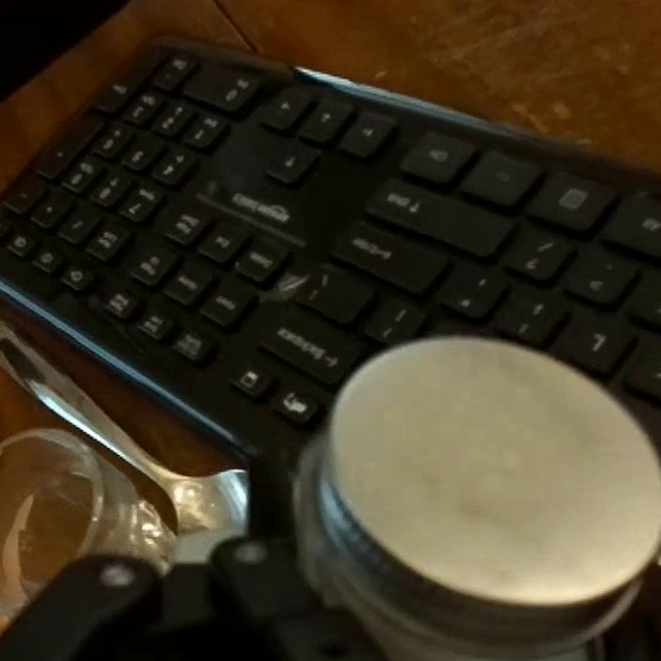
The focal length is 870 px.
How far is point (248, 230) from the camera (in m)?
0.297
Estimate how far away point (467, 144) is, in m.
0.276
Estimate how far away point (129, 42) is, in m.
0.408
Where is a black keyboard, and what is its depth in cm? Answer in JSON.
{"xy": [270, 219], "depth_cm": 29.8}
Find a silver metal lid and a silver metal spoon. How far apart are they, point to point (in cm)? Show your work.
Silver metal lid: pixel (493, 490), depth ≈ 11.3 cm
Silver metal spoon: pixel (207, 499), depth ≈ 26.7 cm
Offset across the image ≈ 4.5 cm
Depth offset = 26.7 − 11.3 = 15.4 cm
Distance = √(offset across the image² + depth offset²) = √(4.5² + 15.4²) = 16.0 cm
